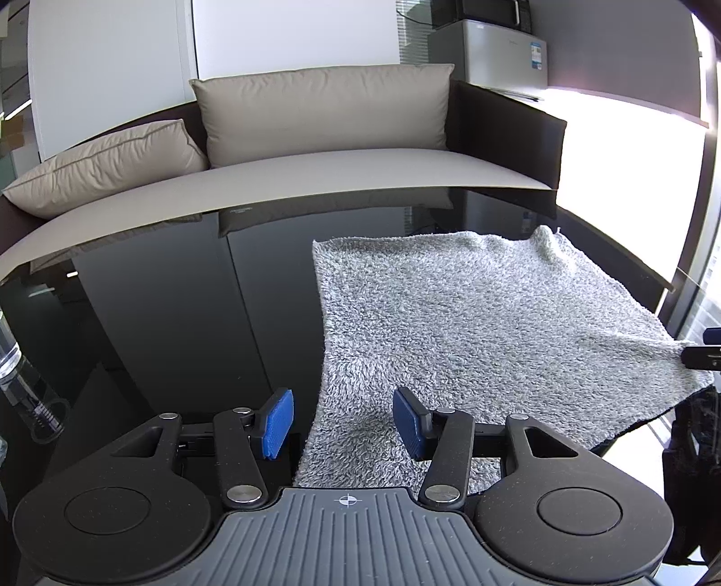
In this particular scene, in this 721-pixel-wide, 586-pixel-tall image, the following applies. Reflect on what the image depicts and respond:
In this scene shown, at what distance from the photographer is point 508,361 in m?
0.196

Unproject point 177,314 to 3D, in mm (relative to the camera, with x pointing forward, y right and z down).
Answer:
(272, -149, -1)

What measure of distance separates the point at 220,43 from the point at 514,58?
132.2cm

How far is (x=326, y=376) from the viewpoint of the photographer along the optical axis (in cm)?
19.8

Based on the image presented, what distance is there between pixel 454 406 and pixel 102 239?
2.090 ft

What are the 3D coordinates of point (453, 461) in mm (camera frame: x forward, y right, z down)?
(73, 26, 35)

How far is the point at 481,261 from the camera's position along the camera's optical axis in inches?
11.95

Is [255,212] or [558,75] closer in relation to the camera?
[255,212]

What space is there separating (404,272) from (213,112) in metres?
1.118

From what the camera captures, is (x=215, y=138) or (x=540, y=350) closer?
(x=540, y=350)

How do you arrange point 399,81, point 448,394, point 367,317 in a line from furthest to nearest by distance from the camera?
point 399,81 → point 367,317 → point 448,394

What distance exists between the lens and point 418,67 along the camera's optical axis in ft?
3.259

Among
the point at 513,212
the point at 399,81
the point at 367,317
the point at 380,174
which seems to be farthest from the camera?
the point at 399,81

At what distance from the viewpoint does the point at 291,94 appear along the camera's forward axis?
0.976 meters

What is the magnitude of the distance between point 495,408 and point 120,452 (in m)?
0.174

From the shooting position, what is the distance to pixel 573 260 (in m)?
0.296

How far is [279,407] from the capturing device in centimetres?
11.6

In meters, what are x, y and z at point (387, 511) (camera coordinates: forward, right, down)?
(0.056, 0.008, 0.037)

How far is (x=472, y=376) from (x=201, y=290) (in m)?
0.249

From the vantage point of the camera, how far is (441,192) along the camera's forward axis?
490 mm

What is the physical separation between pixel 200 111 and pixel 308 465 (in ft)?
4.477

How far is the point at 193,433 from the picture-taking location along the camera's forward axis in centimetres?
9.2

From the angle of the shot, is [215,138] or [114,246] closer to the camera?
[114,246]
